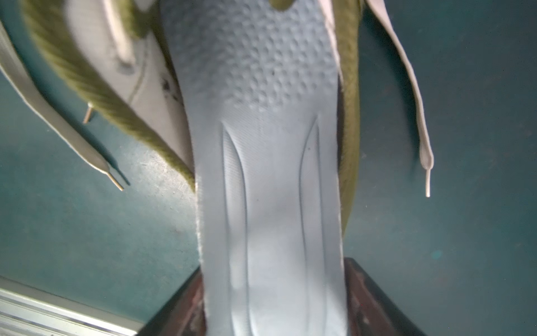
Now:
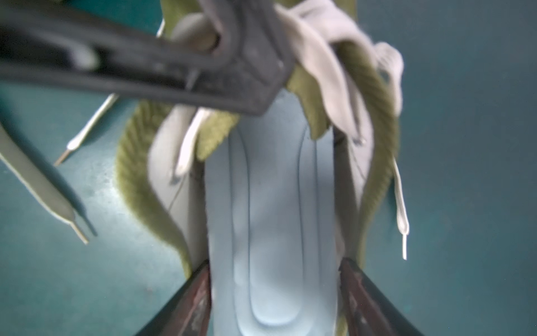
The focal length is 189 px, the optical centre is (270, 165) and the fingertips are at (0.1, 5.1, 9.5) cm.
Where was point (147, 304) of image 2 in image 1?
[178, 242]
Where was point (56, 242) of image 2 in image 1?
[100, 190]
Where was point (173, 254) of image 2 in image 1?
[192, 199]
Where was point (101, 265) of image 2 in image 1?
[137, 209]
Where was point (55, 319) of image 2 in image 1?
[115, 252]
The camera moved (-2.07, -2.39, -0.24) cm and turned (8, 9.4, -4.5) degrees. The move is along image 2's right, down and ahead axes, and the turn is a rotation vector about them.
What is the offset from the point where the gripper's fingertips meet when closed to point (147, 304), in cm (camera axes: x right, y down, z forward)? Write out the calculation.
Same point in image 1: (178, 242)
Lens distortion: small, but non-square pixels can throw off triangulation
Depth ≈ 16.1 cm
Right of the camera ≈ -10.6 cm
Down from the camera ≈ 11.1 cm
From the fingertips = (right, down, depth) - fingertips = (-10.6, 11.1, 16.1) - (0.1, 5.1, 9.5) = (-10.7, 6.0, 6.6) cm
Would closing now pinch that exact spot? no
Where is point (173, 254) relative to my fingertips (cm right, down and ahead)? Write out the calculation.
Same point in image 1: (192, 199)
Lens distortion: small, but non-square pixels can throw off triangulation
Depth ≈ 15.6 cm
Right of the camera ≈ -8.1 cm
Down from the camera ≈ 6.9 cm
From the fingertips = (right, down, depth) - fingertips = (-8.1, 6.9, 15.6) - (0.1, 5.1, 9.5) = (-8.2, 1.8, 6.1) cm
Would closing now pinch that exact spot? no
